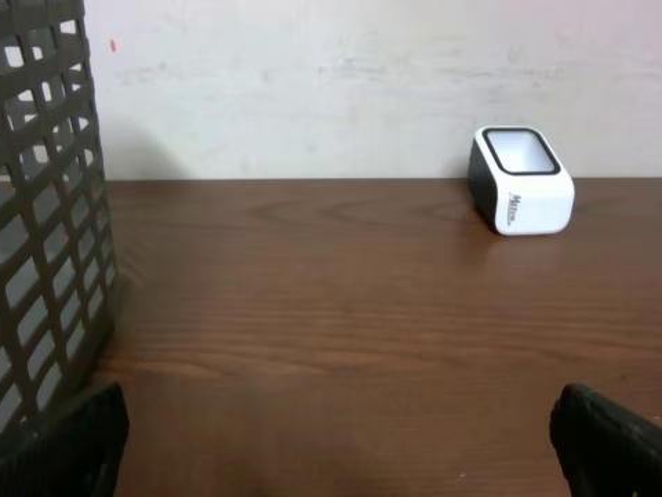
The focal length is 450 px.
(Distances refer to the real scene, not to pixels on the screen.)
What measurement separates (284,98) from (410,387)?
0.40m

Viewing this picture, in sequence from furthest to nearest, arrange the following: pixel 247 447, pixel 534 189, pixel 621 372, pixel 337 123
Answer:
pixel 337 123, pixel 534 189, pixel 621 372, pixel 247 447

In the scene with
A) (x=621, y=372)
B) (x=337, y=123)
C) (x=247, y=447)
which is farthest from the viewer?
(x=337, y=123)

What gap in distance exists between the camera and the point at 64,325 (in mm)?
255

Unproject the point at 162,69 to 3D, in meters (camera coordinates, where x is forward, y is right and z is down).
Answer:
(0.535, -0.202, -0.213)

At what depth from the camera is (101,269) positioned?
308 millimetres

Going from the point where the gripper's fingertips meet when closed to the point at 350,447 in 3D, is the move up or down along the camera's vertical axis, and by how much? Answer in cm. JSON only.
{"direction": "down", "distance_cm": 8.6}

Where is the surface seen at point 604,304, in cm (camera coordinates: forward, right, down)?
(39.0, 24.2, 4.9)

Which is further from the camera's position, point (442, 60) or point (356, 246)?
point (442, 60)

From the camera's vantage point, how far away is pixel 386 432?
0.911 ft

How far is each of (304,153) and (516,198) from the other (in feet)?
0.91

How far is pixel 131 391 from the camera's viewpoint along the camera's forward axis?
30.2 cm

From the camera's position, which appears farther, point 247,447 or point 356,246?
point 356,246

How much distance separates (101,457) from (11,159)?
15.9 cm

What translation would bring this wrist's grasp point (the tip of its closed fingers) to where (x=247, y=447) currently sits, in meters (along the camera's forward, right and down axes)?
(0.172, -0.050, 0.085)

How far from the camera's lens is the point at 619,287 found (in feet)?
1.35

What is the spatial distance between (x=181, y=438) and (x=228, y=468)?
38 millimetres

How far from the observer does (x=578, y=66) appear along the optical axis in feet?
1.84

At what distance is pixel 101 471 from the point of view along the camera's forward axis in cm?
9.0

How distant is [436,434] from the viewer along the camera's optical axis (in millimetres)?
277

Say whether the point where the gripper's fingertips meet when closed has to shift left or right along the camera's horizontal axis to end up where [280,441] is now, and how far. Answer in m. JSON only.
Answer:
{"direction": "left", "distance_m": 0.031}

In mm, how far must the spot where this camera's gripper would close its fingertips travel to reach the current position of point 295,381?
225

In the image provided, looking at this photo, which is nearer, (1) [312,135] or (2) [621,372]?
(2) [621,372]

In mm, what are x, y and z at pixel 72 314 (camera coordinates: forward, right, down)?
(265, -153, 39)

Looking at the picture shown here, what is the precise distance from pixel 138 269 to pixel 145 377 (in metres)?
0.14

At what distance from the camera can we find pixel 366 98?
567 mm

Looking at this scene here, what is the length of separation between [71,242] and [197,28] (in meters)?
0.36
